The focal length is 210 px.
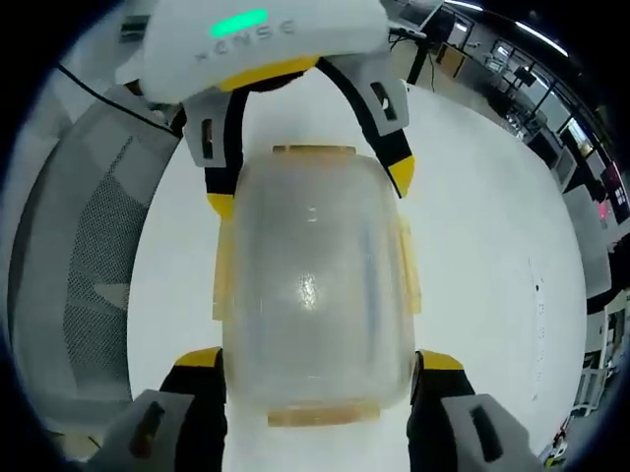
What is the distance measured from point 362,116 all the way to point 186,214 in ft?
0.665

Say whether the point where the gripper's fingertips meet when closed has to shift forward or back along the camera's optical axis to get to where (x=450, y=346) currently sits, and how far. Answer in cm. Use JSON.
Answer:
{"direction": "forward", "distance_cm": 4.0}

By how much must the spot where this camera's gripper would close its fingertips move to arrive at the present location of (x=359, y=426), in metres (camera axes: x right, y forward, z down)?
(0.029, 0.012, 0.109)

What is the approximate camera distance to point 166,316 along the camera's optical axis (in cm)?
16.1

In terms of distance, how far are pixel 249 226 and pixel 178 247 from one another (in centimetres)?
12.2

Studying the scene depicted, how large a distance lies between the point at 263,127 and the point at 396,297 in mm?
273

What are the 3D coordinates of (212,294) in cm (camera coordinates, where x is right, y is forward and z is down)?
(-9.8, 17.4, 4.1)

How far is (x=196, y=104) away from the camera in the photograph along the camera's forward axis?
0.260 ft

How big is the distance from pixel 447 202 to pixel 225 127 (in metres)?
0.257

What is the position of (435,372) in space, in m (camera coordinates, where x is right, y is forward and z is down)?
(0.054, 0.070, 0.055)

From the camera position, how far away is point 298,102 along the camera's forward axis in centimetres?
27.4

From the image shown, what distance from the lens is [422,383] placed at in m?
0.067

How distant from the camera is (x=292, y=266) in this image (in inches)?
4.65

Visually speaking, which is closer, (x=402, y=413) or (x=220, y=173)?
(x=220, y=173)

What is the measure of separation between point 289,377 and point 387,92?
0.158m

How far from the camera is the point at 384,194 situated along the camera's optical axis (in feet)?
0.439

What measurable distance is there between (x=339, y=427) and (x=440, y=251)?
20.9 cm

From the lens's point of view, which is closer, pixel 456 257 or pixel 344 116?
pixel 456 257

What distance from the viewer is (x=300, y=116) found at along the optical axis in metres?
0.260

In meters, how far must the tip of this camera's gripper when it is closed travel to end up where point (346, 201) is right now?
0.088

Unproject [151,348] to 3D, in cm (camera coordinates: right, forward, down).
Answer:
(-17.4, 14.7, 10.2)

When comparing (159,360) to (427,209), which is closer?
(159,360)

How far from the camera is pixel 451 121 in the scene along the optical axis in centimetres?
30.5

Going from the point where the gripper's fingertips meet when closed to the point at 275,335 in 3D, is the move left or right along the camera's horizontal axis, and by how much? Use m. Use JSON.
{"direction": "left", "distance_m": 0.034}

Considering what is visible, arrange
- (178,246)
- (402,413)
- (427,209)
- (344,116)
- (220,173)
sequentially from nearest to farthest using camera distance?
(220,173)
(402,413)
(178,246)
(427,209)
(344,116)

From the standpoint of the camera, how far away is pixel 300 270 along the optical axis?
11.7 cm

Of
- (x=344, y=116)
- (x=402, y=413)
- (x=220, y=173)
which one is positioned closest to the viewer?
(x=220, y=173)
